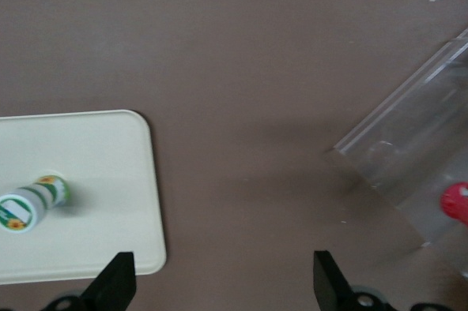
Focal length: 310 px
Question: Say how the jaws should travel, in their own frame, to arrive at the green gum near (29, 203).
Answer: 26 cm left, 4 cm down, 22 cm forward

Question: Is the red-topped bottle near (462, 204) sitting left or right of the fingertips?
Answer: right

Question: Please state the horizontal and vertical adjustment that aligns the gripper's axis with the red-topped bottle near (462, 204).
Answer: 27 cm right, 4 cm down

